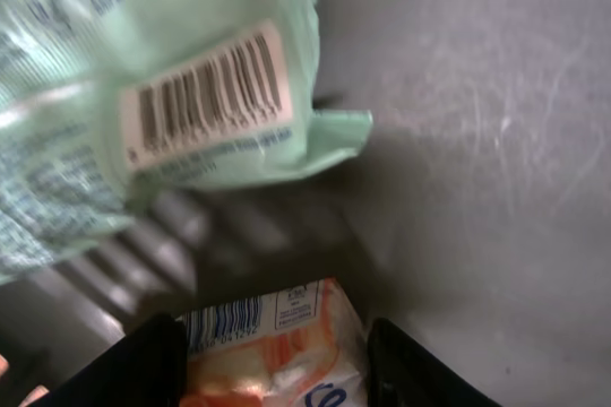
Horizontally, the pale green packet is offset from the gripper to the left.
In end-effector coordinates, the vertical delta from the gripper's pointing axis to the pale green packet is 0.061 m up.
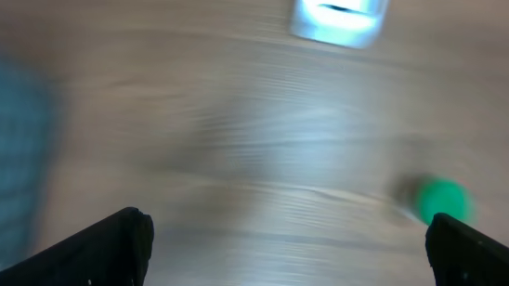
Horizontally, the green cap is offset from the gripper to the right.
